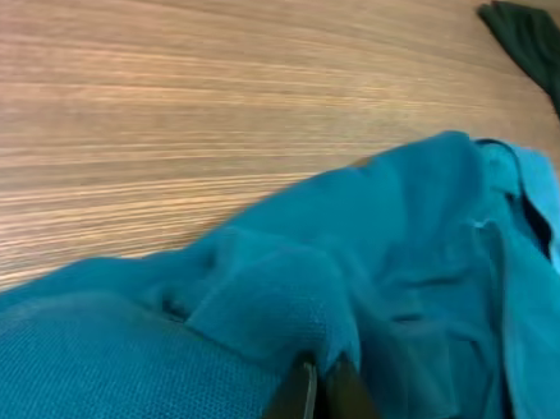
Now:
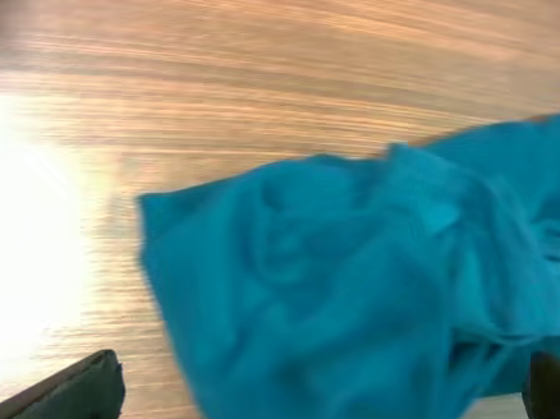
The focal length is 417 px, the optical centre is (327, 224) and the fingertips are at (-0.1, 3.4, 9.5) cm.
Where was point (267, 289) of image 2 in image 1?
out of view
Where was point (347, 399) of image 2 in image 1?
out of view
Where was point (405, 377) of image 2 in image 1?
out of view
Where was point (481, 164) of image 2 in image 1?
[306, 224]
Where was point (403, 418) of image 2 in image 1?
out of view
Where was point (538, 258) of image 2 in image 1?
[388, 325]
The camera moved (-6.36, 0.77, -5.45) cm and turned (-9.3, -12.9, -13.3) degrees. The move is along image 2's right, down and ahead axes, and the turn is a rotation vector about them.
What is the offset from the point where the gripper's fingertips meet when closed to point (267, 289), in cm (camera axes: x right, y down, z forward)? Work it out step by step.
Match in image 1: out of view, so can't triangulate
Estimated depth ≈ 22.8 cm
Right of the camera = (x − centre x) × depth ÷ focal length = (267 − 327) × 22.8 ÷ 417 = -3.3 cm
Down from the camera = (y − centre y) × depth ÷ focal length = (289 − 224) × 22.8 ÷ 417 = 3.6 cm
Offset = (right, down, depth) − fingertips = (-3.3, 3.6, 22.8) − (-0.1, 3.4, 9.5) = (-3.2, 0.2, 13.3) cm
Would the fingertips close on that exact spot? no
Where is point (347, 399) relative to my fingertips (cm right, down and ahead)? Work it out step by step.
Match in image 1: out of view, so can't triangulate
Estimated depth ≈ 22.6 cm
Right of the camera = (x − centre x) × depth ÷ focal length = (347 − 327) × 22.6 ÷ 417 = 1.1 cm
Down from the camera = (y − centre y) × depth ÷ focal length = (399 − 224) × 22.6 ÷ 417 = 9.5 cm
Offset = (right, down, depth) − fingertips = (1.1, 9.5, 22.6) − (-0.1, 3.4, 9.5) = (1.2, 6.1, 13.1) cm
Would the fingertips close on that exact spot? no
